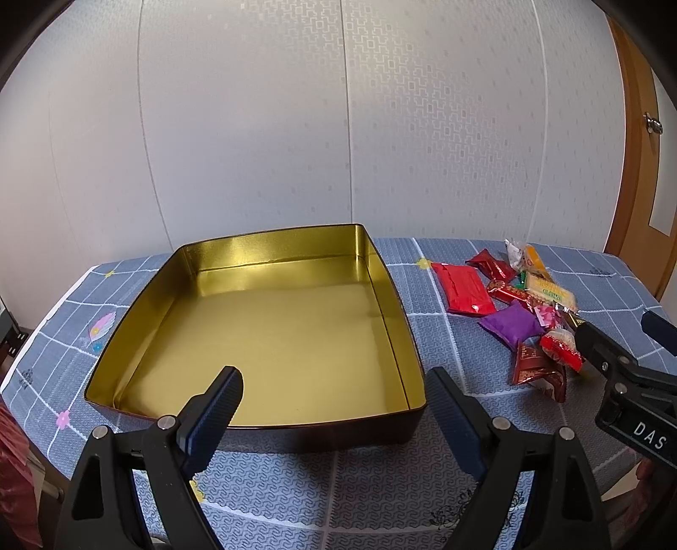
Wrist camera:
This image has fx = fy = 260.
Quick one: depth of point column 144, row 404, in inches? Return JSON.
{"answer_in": 7.3}
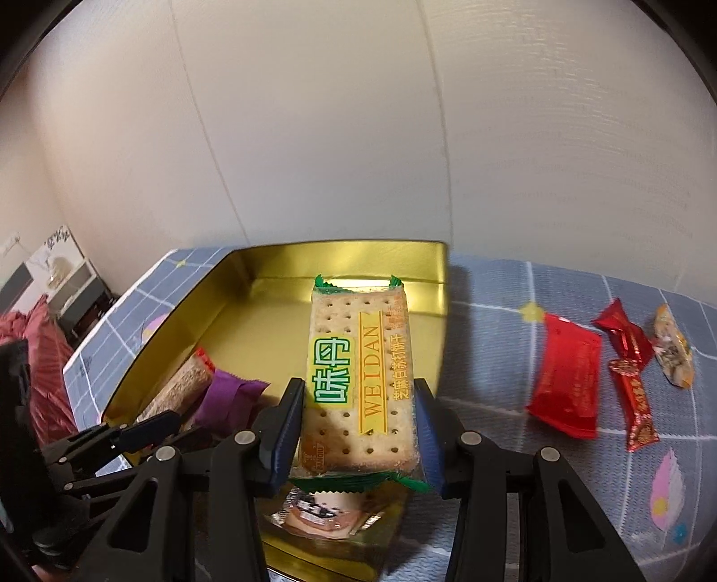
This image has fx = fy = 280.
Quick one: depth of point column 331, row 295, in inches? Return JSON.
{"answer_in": 5.5}
